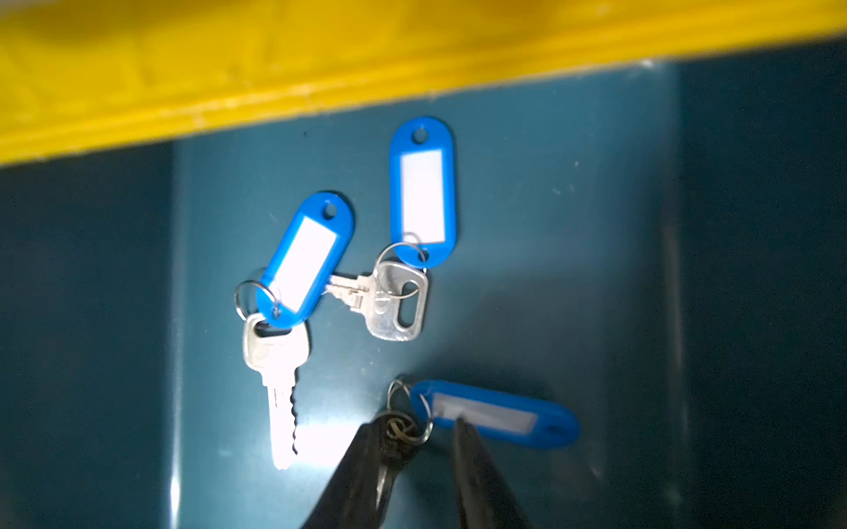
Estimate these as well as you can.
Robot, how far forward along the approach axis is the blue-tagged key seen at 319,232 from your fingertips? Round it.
I'd say 0.04 metres.
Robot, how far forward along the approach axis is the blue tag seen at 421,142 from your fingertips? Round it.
I'd say 0.06 metres.
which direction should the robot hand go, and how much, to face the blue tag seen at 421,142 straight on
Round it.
Go 0.00 metres right and 0.08 metres up.
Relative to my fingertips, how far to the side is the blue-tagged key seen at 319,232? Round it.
About 0.04 metres left.
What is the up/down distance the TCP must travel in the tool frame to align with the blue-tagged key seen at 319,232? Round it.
Offset is 0.05 metres up.
